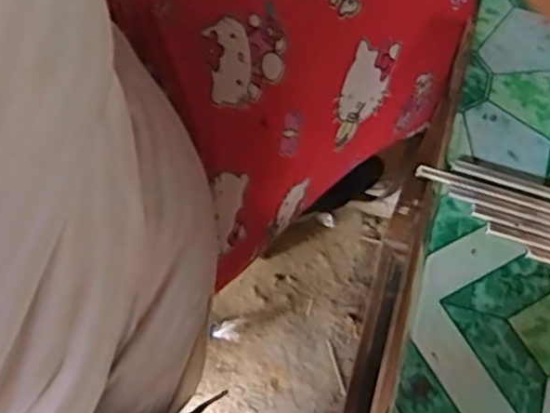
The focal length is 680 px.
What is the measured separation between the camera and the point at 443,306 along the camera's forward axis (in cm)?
33.4

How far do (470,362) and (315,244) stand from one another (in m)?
0.635

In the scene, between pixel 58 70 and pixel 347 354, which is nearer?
pixel 58 70

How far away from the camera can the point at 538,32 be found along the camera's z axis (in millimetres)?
375

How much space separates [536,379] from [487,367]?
0.024 meters

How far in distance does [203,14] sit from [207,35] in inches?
0.58

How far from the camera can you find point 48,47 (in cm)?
23.6

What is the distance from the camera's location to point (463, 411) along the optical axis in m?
0.318

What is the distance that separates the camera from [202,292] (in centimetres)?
41.9

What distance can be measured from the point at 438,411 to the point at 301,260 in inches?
25.14

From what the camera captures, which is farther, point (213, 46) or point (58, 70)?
point (213, 46)

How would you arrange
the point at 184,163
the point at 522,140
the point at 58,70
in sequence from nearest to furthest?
1. the point at 58,70
2. the point at 522,140
3. the point at 184,163

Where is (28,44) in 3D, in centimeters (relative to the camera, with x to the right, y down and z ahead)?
(-7.8, -5.2, 22.7)

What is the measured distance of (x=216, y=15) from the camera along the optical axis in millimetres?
432

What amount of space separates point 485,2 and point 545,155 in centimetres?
9.7

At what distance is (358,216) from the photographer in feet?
3.124

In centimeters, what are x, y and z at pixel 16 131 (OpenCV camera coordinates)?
(-8.1, -2.4, 22.6)

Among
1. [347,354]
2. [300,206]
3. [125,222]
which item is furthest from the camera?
[347,354]

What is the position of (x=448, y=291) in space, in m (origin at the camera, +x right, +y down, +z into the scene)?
(0.088, 0.043, 0.336)

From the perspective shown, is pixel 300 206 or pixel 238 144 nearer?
pixel 238 144

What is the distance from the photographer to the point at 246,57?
42.8cm

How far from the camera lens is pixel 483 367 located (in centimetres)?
32.4

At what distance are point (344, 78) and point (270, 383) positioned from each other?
0.572 m
